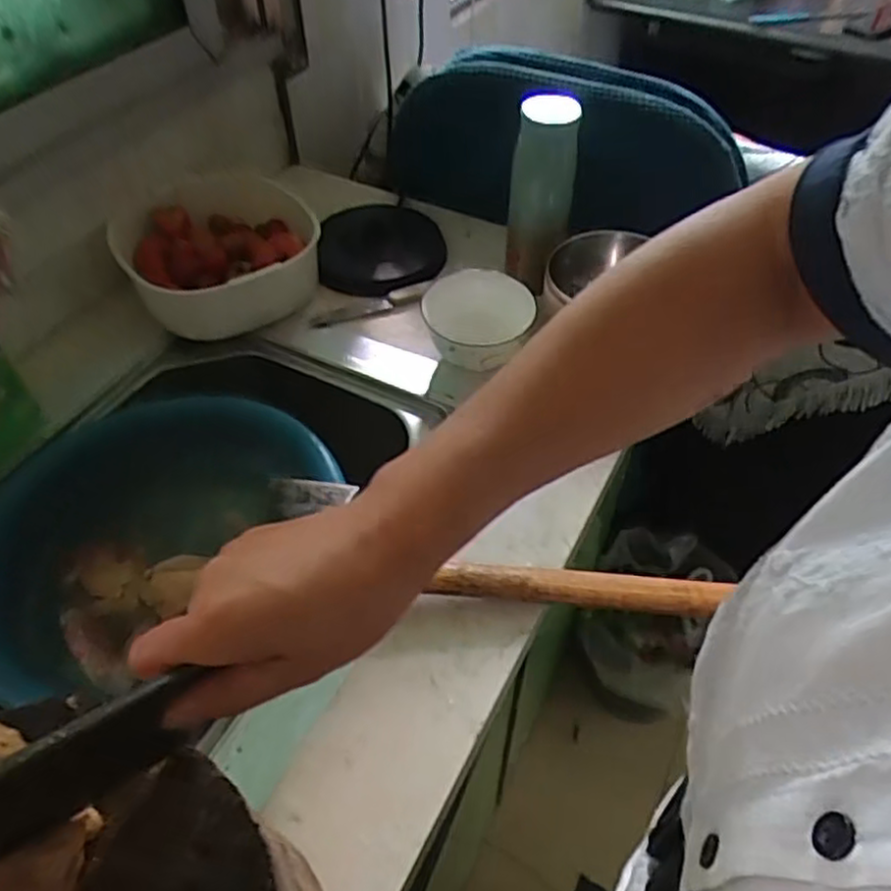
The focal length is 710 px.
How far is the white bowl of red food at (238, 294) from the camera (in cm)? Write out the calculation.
Edges: (106, 239), (319, 239)
Physical size ≈ 24.2 cm
Size in the image = 319 − 106 = 213 px
Depth = focal length × physical size ÷ size in the image = 710 × 24.2 ÷ 213 = 80.7 cm
